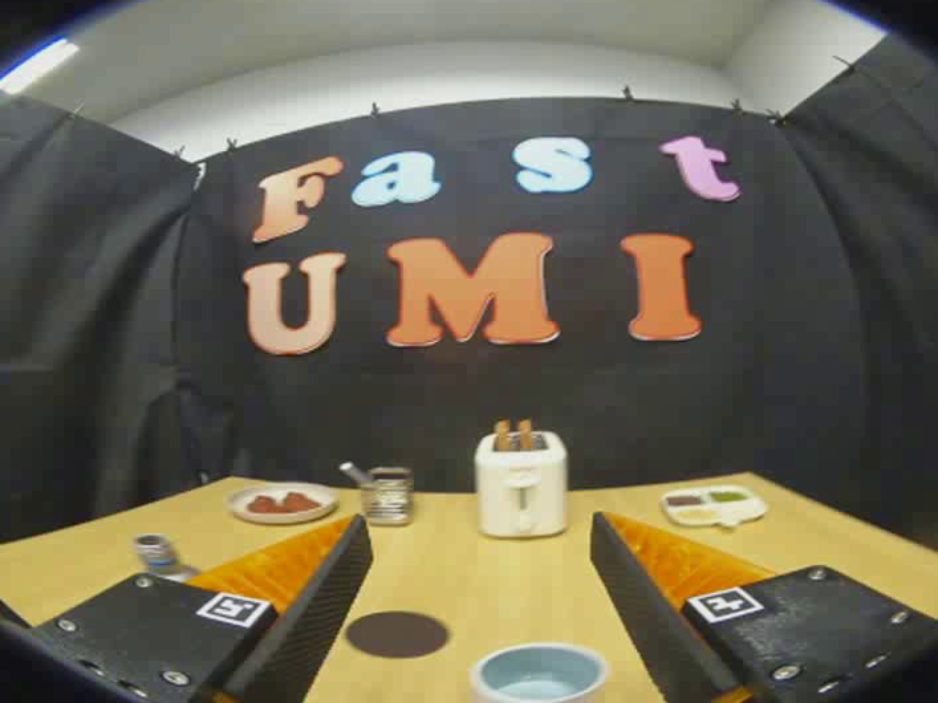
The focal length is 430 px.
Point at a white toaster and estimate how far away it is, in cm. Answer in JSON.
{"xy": [524, 474], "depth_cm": 56.0}
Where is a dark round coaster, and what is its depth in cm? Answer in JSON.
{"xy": [388, 633], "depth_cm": 33.4}
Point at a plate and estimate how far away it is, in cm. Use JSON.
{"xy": [276, 490], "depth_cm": 78.1}
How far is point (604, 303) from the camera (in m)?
0.804
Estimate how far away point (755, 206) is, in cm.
73.0
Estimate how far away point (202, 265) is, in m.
1.017
